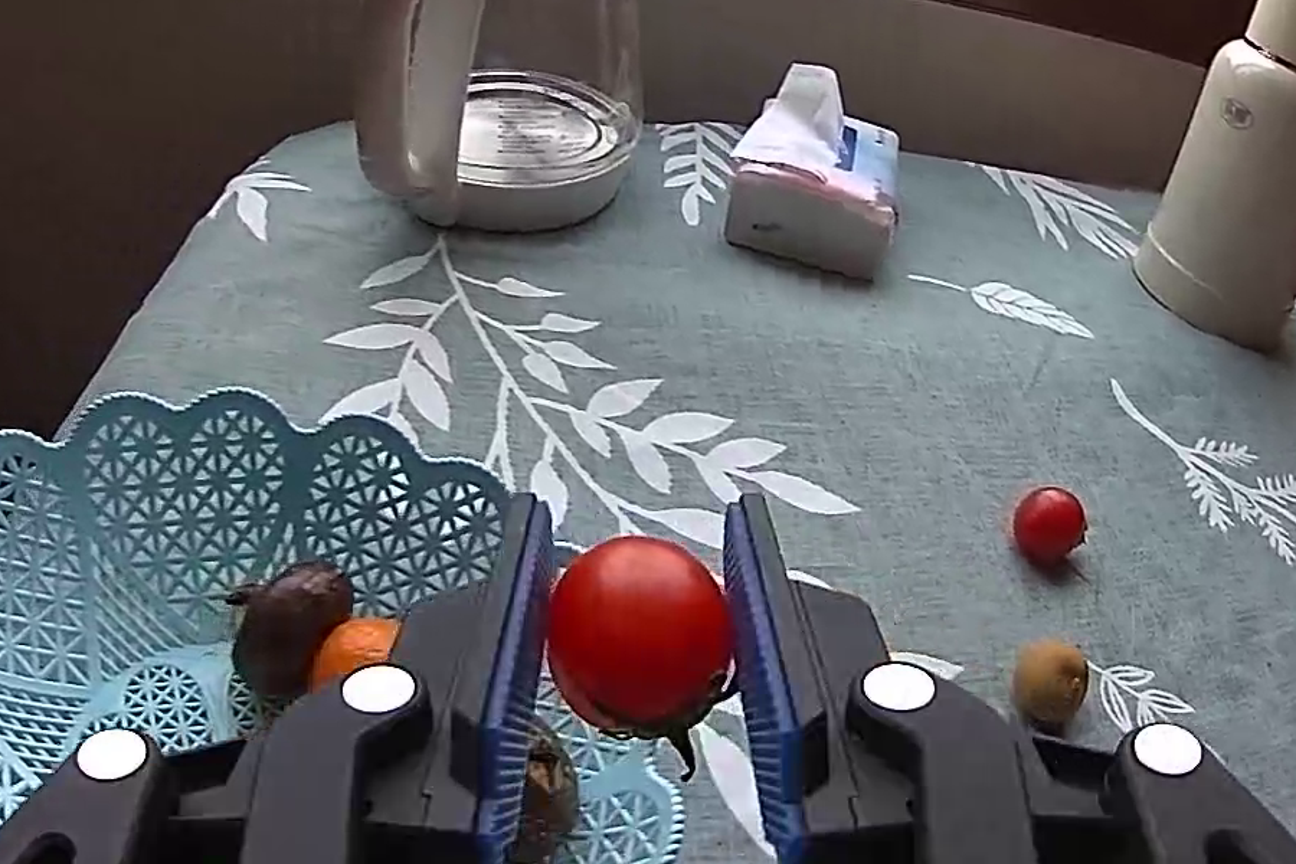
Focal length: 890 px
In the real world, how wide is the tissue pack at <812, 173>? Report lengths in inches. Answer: 3.7 inches
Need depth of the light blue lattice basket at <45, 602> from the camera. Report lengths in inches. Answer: 8.2 inches
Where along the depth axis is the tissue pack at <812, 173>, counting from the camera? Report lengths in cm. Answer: 47.5 centimetres
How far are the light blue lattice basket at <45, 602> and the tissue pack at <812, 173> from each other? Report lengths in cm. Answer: 41.2 centimetres
